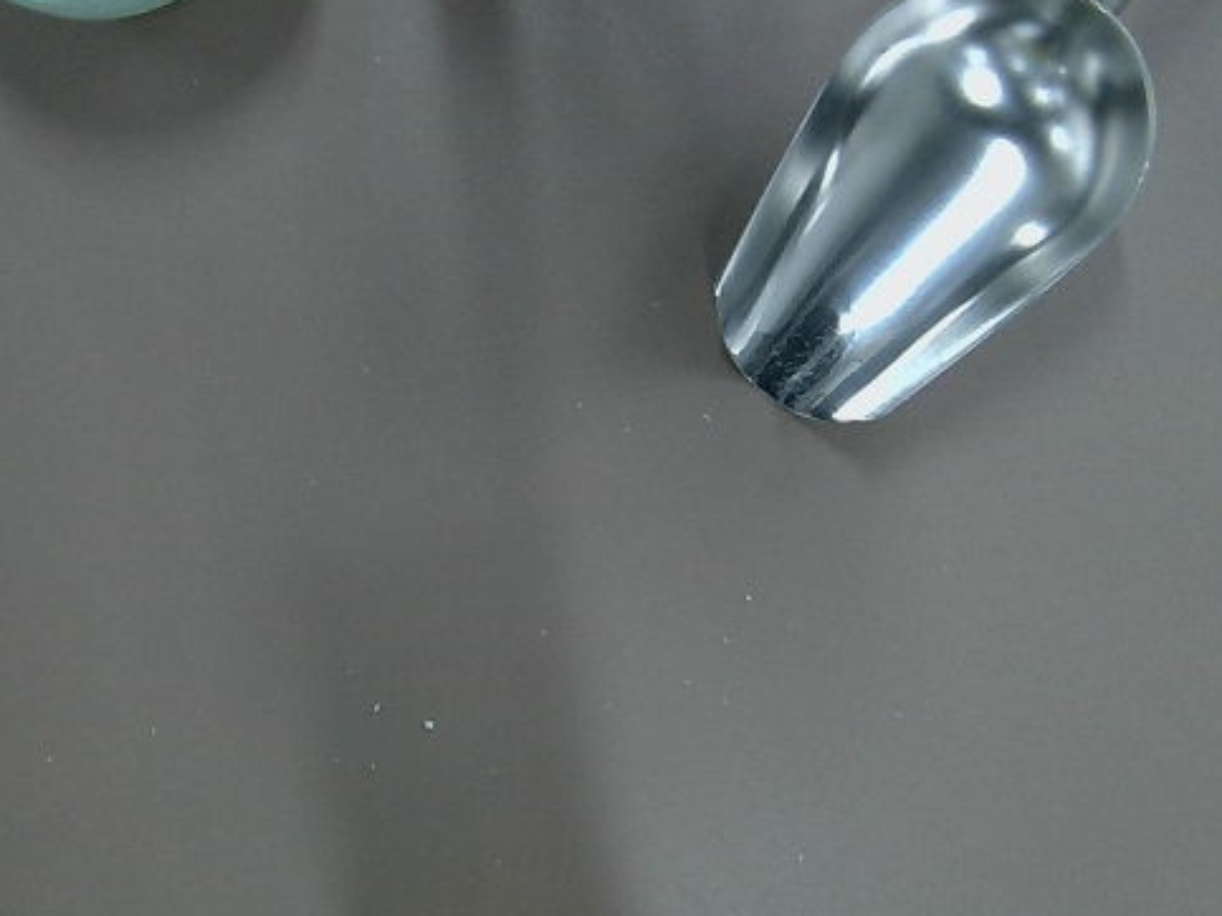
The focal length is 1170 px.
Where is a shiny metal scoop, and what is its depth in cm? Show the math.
Pixel: (939, 185)
Opposite edges: (885, 10), (1098, 244)
Span in the image = √((1098 − 885)² + (244 − 10)²) = 316 px
True span ≈ 9.8 cm
Depth = focal length × true span ÷ span in the image = 1170 × 9.8 ÷ 316 = 36.3 cm
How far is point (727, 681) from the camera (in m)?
0.39
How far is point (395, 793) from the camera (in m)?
0.41
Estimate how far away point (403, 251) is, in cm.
41.9
